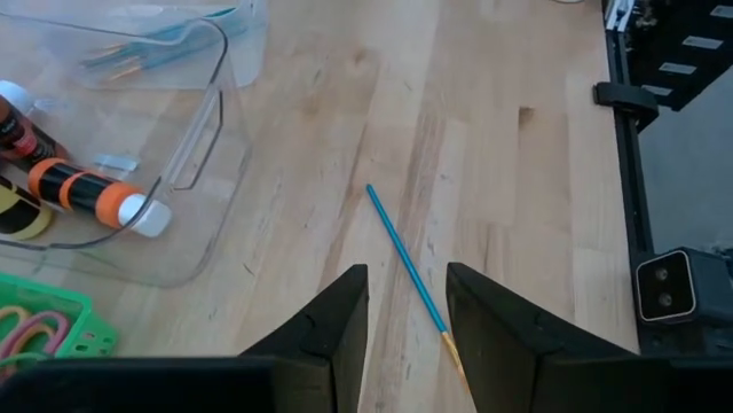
Looking at the image, does the white cap @ 158,218 sit to the right of the end effector? Yes or no?
No
Approach-axis distance from fingertips to the white cap @ 158,218, please. Roughly is fine. Say it as you would aloud.
Six inches
Which is closest to the pincers, the blue shaft @ 370,188 or the yellow bottle?
The blue shaft
